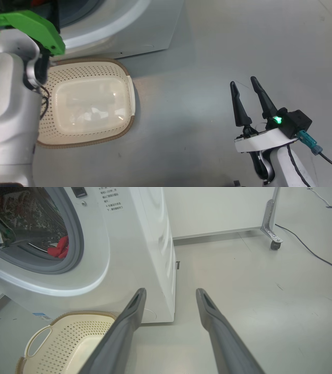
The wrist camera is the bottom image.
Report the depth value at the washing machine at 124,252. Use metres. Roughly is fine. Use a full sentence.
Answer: The washing machine at 124,252 has a depth from the camera of 0.27m.
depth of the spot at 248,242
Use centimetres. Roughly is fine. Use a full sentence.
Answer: The range from the camera to the spot at 248,242 is 79cm.
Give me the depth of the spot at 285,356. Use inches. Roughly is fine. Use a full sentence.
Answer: The spot at 285,356 lies at roughly 14in from the camera.
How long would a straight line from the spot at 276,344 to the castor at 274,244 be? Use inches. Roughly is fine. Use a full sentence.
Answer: The distance of the spot at 276,344 from the castor at 274,244 is about 22in.
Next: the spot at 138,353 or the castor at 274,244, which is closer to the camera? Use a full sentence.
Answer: Of the spot at 138,353 and the castor at 274,244, the one in front from the camera's view is the spot at 138,353.
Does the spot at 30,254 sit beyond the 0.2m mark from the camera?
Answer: Yes.
